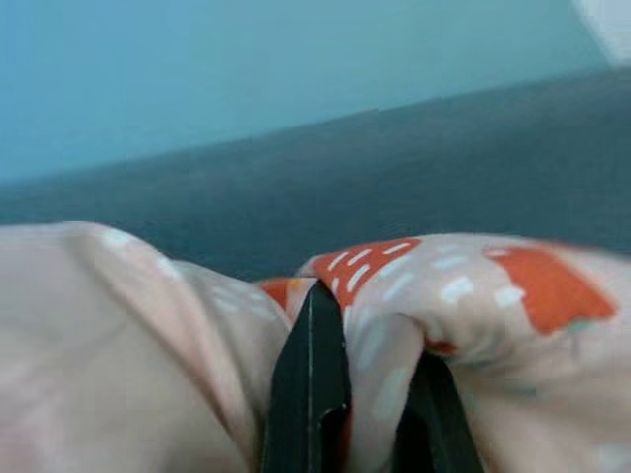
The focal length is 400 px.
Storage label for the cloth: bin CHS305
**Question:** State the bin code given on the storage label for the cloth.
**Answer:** The bin code for the cloth is CHS305.

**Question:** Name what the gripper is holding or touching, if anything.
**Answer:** A pale patterned cloth

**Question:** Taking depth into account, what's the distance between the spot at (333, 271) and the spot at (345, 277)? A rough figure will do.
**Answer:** 6 millimetres

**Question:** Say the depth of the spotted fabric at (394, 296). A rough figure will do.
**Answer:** 70 millimetres

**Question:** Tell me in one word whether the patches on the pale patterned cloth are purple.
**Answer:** Orange

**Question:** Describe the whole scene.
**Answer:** A dark gripper is in the lower middle of the view, with pale pinkish cloth bunched around its fingers. The cloth has orange patches and white marks. Behind it are a dark blue-grey band and a lighter blue-green area, both blurry and plain.

